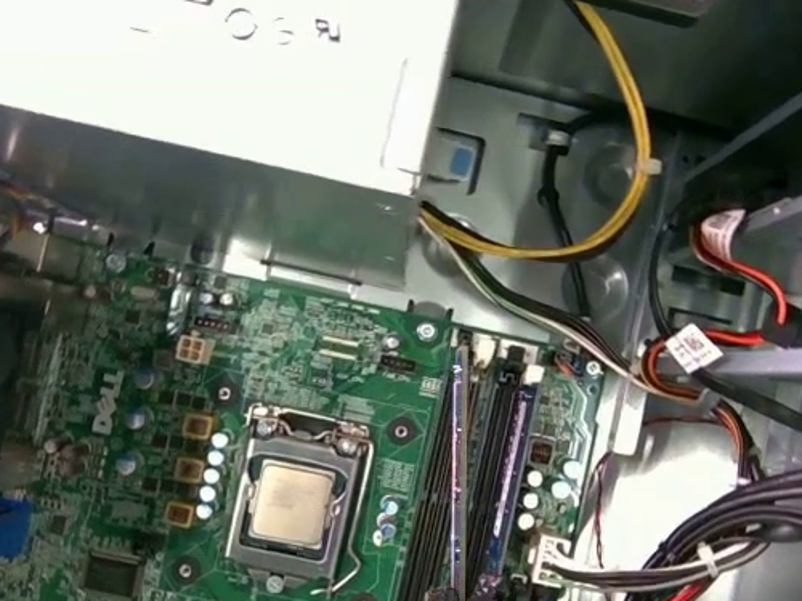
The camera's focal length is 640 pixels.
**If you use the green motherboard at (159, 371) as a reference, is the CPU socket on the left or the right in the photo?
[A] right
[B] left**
[A]

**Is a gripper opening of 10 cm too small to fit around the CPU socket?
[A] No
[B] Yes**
[A]

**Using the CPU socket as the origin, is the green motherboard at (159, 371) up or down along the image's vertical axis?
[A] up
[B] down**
[A]

